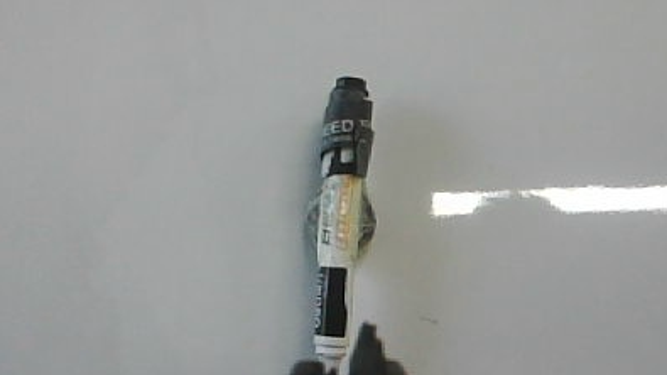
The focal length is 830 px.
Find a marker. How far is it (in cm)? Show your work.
Pixel: (343, 222)
Edge pixels: (342, 359), (348, 78)
Size in pixels = √((348 − 342)² + (359 − 78)²) = 281 px
Real size ≈ 11.7 cm
Depth = focal length × real size ÷ size in pixels = 830 × 11.7 ÷ 281 = 34.6 cm
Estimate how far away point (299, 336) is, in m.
0.36
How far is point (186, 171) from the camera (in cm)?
36.8
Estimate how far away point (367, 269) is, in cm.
36.4
